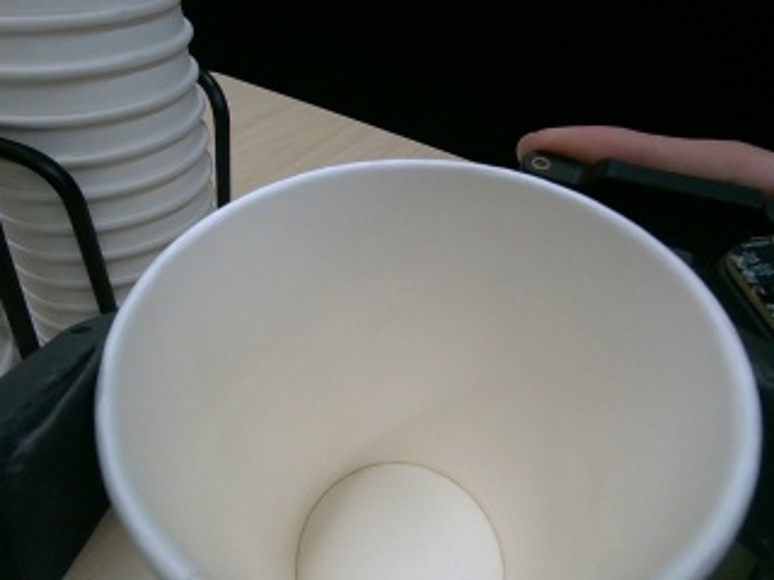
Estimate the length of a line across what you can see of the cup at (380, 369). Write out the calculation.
Physical size: about 8.3 cm
Edges: (102, 369), (751, 369)
Size in pixels = 751 - 102 = 649 px
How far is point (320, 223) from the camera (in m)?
0.096
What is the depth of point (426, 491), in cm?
15.1
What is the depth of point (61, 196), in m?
0.163
